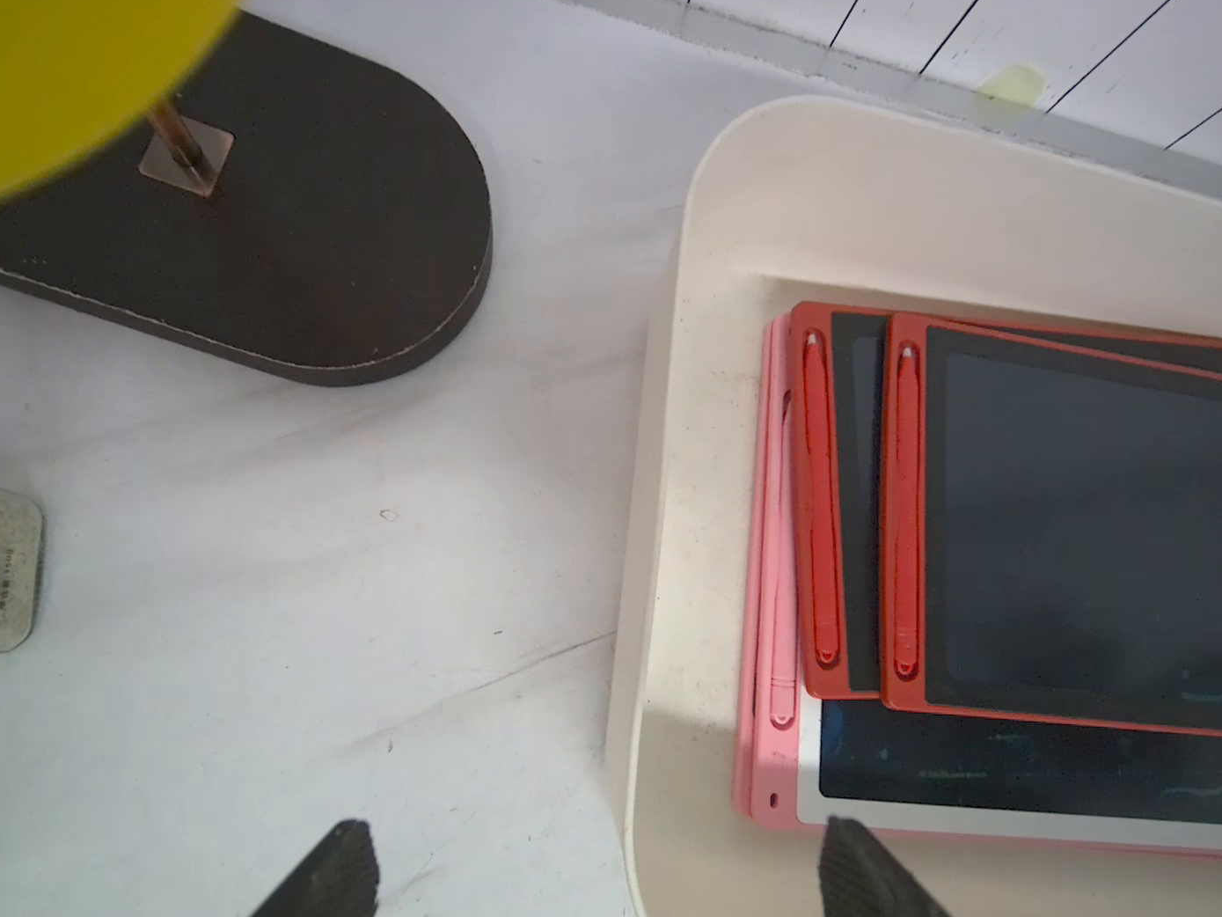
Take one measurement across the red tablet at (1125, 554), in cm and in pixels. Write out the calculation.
True size ≈ 14.6 cm
Edges: (1111, 726), (1141, 361)
Size in pixels = sqrt((1141 - 1111)^2 + (726 - 361)^2) = 366 px
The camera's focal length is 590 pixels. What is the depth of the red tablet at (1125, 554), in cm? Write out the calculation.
Distance from the camera = focal length * true size / size in pixels = 590 * 14.6 / 366 = 23.5 cm
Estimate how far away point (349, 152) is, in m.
0.222
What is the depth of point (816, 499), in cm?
22.4
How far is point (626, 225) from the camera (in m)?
0.256
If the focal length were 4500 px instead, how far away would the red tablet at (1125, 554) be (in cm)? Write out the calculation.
Distance from the camera = focal length * true size / size in pixels = 4500 * 14.6 / 366 = 179.5 cm
